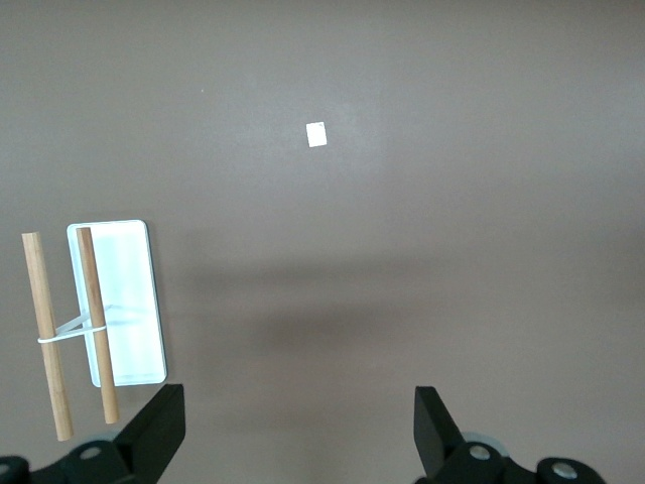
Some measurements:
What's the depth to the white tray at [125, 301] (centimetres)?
55.0 cm.
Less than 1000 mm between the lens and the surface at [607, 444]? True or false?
True.
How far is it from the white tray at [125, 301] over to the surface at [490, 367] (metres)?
0.544 m.
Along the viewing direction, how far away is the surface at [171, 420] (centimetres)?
13.8 cm.
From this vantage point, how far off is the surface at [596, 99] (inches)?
21.0 in.
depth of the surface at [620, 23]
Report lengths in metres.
0.521 m.
